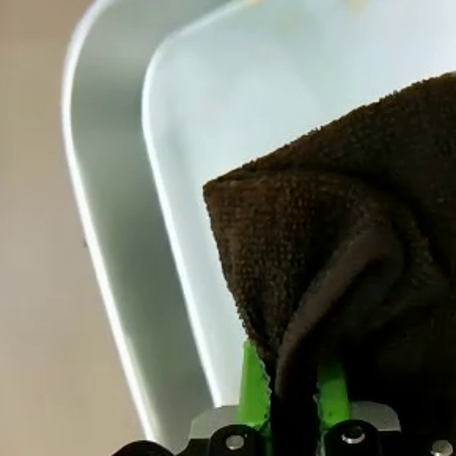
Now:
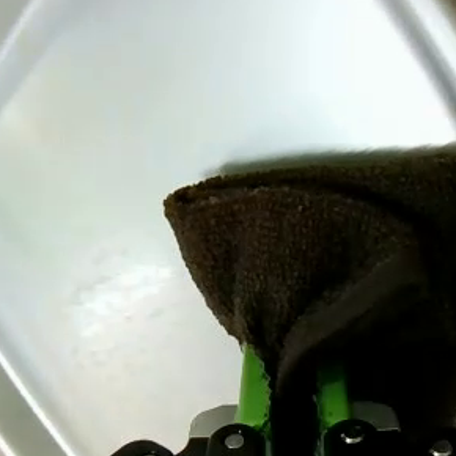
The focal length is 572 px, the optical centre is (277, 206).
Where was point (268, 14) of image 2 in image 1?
out of view
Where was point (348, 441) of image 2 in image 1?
on the gripper
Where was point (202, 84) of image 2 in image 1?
out of view
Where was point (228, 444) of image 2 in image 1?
on the gripper
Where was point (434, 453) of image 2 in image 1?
on the gripper
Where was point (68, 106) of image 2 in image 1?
out of view
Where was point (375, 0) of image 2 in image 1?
out of view
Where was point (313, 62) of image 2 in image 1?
out of view
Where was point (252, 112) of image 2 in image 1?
out of view
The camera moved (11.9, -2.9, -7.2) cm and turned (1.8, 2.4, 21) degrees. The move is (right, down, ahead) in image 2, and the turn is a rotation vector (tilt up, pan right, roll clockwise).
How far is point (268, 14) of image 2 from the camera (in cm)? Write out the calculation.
Match in image 1: out of view, so can't triangulate
Depth by eye ≈ 13.0 cm
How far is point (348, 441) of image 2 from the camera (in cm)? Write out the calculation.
Match in image 1: it moves with the camera, so can't triangulate
Depth by eye ≈ 9.4 cm
